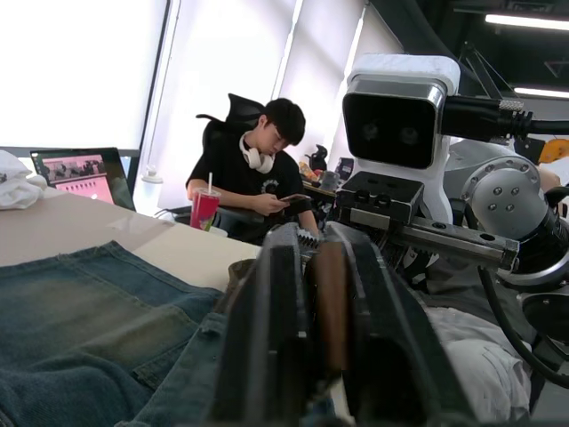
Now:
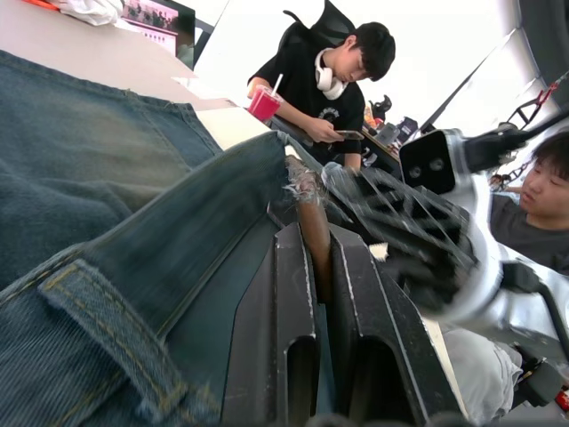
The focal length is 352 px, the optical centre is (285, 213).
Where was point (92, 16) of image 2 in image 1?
[20, 202]
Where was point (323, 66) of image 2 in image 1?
[247, 148]
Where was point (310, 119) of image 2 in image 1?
[253, 198]
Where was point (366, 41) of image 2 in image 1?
[276, 115]
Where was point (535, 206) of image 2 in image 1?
hidden
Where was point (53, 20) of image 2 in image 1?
out of view
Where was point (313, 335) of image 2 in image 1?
on the gripper
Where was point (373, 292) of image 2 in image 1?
on the gripper
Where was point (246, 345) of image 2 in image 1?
on the gripper
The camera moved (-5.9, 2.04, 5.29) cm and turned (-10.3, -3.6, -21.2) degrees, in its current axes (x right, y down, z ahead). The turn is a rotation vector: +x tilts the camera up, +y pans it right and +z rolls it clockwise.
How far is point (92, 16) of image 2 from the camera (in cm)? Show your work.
In image 1: (20, 202)
Lens distortion: small
Without the rotation = (20, 202) rotated by (10.3, 3.6, 21.2) degrees = (75, 48)
Shift in y = 48 - 16 = 32 px
Pixels from centre = 48 - 213 = -165 px
Depth = (focal length × move down - pixels from centre × move ahead) / shift = (352 × 2.04 - (-165) × 5.29) / 32 = (718.08 - (-872.85)) / 32 = 1590.93 / 32 = 49.7 cm
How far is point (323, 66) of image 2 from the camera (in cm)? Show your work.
In image 1: (247, 148)
Lens distortion: small
Without the rotation = (247, 148) rotated by (10.3, 3.6, 21.2) degrees = (307, 75)
Shift in x = 307 - 323 = -16 px
Pixels from centre = 307 - 285 = 22 px
Depth = (focal length × move right - pixels from centre × move ahead) / shift = (352 × (-5.9) - 22 × 5.29) / (-16) = (-2076.8 - 116.38) / (-16) = -2193.18 / (-16) = 137.1 cm
